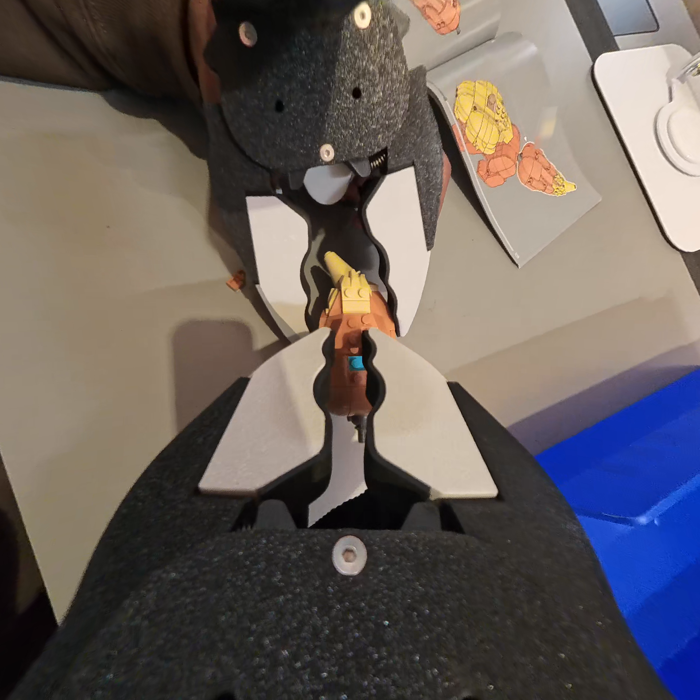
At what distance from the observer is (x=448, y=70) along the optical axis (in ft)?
0.761

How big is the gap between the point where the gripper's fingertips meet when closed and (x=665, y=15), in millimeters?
578

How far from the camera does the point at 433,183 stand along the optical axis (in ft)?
0.449

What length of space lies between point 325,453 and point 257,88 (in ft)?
0.430

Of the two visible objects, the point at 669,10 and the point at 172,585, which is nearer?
the point at 172,585

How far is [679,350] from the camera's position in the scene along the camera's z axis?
284mm

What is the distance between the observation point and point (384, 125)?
0.393 feet

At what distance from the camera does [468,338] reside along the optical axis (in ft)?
0.772

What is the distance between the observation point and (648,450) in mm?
175

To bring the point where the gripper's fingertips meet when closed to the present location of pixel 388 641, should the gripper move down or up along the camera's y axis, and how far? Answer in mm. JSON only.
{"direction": "down", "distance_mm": 49}

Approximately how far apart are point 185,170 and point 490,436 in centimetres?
24.6

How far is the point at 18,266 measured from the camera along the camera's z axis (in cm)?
17.4

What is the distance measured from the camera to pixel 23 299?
0.567ft

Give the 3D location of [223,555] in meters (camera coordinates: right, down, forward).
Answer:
(-0.021, 0.035, 0.049)

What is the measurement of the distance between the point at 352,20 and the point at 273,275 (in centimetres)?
9.9

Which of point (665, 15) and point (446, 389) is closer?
point (446, 389)

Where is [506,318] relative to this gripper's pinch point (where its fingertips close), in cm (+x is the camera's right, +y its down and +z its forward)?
(13.1, -1.8, 10.1)

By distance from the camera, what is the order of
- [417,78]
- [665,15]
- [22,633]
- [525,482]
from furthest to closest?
[665,15] > [22,633] > [417,78] > [525,482]

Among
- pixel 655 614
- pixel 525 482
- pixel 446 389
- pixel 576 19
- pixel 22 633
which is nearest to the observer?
pixel 525 482

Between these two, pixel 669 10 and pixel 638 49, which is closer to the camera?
pixel 638 49

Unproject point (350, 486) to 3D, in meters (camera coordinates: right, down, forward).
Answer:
(0.000, 0.093, 0.200)

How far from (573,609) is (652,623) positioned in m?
0.329

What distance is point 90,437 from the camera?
0.562ft

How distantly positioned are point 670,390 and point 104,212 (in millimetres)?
461

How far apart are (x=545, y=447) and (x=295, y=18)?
295mm

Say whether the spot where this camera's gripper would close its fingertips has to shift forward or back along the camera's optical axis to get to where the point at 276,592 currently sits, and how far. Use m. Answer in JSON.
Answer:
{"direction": "back", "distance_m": 0.099}

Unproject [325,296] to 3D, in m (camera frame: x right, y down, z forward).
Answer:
(-0.018, -0.039, 0.214)
